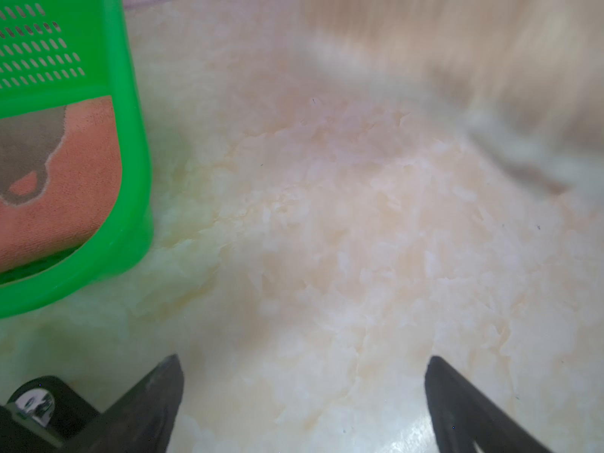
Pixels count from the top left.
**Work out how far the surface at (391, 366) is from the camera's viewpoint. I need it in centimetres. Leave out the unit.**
20.9

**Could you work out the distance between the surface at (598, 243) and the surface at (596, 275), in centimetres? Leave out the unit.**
3.6

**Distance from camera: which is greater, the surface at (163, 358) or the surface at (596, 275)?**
surface at (596, 275)

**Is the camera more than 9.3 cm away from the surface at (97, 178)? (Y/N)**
Y

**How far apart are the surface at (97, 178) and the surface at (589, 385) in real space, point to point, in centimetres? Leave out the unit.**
45.1

